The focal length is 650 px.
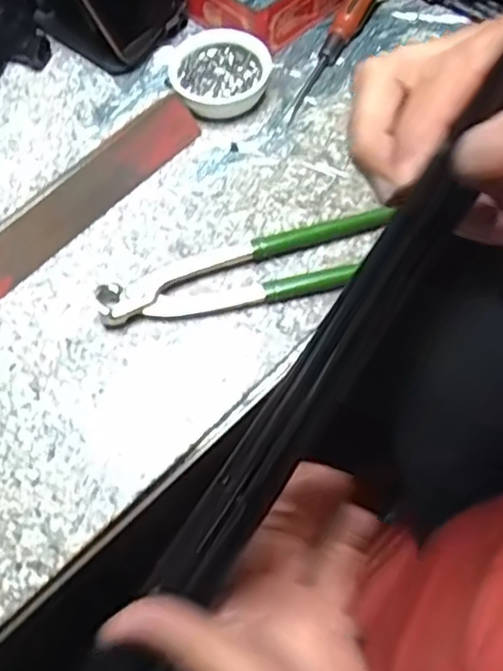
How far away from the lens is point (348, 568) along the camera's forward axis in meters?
0.348

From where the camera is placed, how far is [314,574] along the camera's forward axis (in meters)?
0.345

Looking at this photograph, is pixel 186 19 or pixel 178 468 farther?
pixel 186 19

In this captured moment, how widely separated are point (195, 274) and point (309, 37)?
0.235 m

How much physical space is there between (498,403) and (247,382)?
201 mm

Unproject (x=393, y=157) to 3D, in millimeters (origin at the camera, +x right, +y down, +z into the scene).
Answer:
(46, -59, 217)

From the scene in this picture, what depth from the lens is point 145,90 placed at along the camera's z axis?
1.606 feet

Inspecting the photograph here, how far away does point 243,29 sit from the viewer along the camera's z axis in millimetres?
477

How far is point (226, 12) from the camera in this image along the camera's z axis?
48.1cm

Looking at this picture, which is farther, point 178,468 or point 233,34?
point 233,34

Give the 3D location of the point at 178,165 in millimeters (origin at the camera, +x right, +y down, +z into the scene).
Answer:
(-53, -122, 458)

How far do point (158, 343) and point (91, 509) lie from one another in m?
0.103

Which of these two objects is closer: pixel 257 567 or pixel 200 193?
pixel 257 567

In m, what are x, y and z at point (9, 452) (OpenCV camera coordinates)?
(-0.140, 0.067, 0.369)

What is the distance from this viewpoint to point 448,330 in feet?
1.543

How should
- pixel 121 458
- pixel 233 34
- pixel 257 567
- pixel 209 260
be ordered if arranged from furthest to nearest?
pixel 233 34, pixel 209 260, pixel 121 458, pixel 257 567

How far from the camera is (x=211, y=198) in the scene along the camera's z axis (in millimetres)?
447

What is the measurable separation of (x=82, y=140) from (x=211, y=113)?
100 mm

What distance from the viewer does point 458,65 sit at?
209 millimetres

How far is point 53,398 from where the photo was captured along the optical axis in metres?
0.384

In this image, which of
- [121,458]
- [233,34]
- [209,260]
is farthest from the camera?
[233,34]

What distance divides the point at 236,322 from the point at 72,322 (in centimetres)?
10.3

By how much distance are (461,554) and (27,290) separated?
323mm
